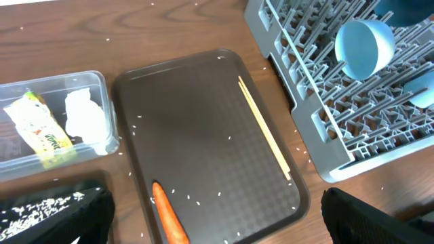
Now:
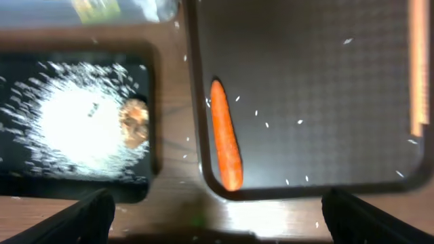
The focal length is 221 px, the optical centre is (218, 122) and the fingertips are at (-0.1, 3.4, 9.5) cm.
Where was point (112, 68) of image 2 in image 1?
[71, 196]
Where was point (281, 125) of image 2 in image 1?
[208, 200]
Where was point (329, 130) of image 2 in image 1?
[239, 193]
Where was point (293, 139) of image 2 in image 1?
[219, 207]
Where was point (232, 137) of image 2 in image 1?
[175, 219]
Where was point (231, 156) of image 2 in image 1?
[178, 233]
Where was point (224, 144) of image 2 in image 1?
[170, 227]
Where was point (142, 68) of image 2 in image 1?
[97, 189]
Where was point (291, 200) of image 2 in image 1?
out of view
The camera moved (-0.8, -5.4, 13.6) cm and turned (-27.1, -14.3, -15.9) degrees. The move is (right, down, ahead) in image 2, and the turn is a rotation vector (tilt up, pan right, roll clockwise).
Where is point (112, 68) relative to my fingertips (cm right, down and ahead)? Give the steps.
Match in image 1: (71, 196)
Lens distortion: small
Without the rotation = (71, 196) rotated by (27.1, 14.3, 15.9) degrees = (142, 56)
Shift in x = 142 - 112 = 30 px
Pixels from centre = 142 - 218 = -76 px
Depth = (focal length × move right - pixels from centre × move ahead) / shift = (221 × (-0.8) - (-76) × 13.6) / 30 = (-176.8 - (-1033.6)) / 30 = 856.8 / 30 = 28.6 cm
Right of the camera ≈ -13.9 cm
Down from the camera ≈ -6.9 cm
From the fingertips = (right, down, depth) - fingertips = (-13.9, -6.9, 28.6) - (-0.1, 3.4, 9.5) = (-13.8, -10.3, 19.1) cm
Would the fingertips close on that exact spot? no
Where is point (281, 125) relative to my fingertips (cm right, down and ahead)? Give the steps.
Match in image 1: (208, 200)
Lens distortion: small
Without the rotation = (208, 200) rotated by (27.1, 14.3, 15.9) degrees = (257, 96)
Shift in y = 96 - 125 = -29 px
Pixels from centre = 96 - 122 = -26 px
Depth = (focal length × move down - pixels from centre × move ahead) / shift = (221 × (-5.4) - (-26) × 13.6) / (-29) = (-1193.4 - (-353.6)) / (-29) = -839.8 / (-29) = 29.0 cm
Right of the camera = (x - centre x) × depth / focal length = (281 - 218) × 29.0 / 221 = 8.3 cm
Down from the camera = (y - centre y) × depth / focal length = (125 - 122) × 29.0 / 221 = 0.4 cm
From the fingertips = (right, down, depth) - fingertips = (8.3, 0.4, 29.0) - (-0.1, 3.4, 9.5) = (8.4, -3.0, 19.5) cm
Would the fingertips close on that exact spot? no
